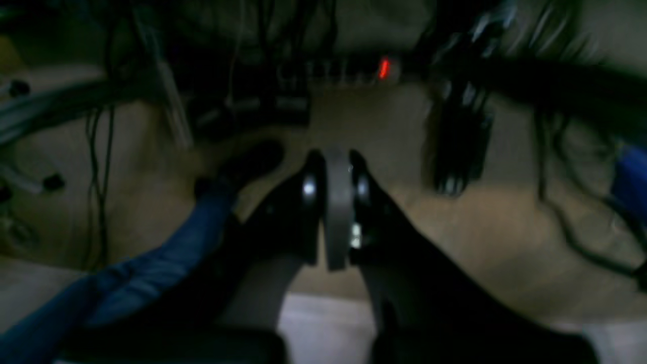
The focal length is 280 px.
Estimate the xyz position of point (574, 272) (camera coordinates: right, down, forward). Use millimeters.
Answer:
(280, 100, 309)

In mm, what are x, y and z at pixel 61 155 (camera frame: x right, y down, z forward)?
(-309, -34, 314)

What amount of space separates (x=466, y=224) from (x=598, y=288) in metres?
0.180

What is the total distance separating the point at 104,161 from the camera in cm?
31.3

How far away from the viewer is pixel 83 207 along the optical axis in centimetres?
34.3

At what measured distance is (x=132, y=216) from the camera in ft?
1.119

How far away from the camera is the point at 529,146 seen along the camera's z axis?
259 mm

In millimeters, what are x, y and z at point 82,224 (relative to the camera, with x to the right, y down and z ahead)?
(-321, 52, 353)

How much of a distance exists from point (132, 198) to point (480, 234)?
40.8 cm

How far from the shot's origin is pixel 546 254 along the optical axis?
0.997ft

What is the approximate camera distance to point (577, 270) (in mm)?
306

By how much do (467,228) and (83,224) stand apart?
1.553 feet

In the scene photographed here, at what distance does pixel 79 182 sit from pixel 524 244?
523mm

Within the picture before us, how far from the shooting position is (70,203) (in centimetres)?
34.1

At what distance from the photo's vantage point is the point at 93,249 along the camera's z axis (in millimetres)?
363

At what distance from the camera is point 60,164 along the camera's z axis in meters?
0.319
